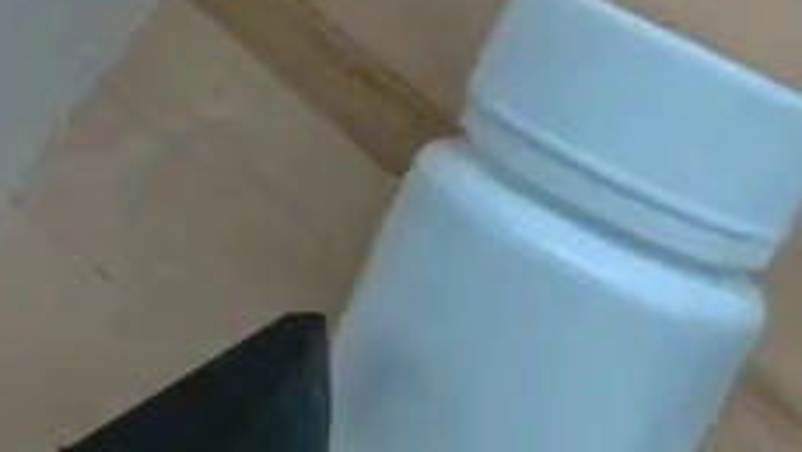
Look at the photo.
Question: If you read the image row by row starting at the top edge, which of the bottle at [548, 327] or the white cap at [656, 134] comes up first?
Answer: The white cap

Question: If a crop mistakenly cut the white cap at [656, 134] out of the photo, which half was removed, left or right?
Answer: Right

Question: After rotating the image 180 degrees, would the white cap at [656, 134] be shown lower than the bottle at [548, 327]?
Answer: Yes

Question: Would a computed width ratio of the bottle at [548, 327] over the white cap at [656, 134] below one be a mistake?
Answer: Yes

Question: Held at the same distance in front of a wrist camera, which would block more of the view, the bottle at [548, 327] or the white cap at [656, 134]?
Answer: The bottle

